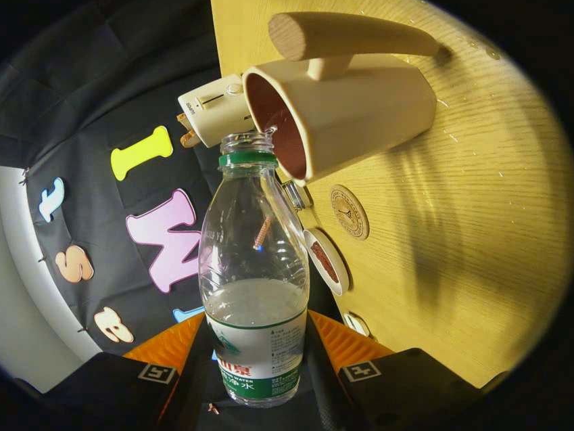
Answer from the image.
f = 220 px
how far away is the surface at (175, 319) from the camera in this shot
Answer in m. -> Approx. 0.705 m.
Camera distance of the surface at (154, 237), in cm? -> Approx. 69.5 cm.
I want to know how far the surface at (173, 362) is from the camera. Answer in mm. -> Approx. 70 mm.
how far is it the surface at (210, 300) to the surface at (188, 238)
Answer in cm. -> Approx. 68.3 cm.
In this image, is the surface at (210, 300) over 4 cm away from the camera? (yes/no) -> Yes.
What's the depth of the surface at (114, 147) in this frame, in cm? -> Approx. 67.7 cm.
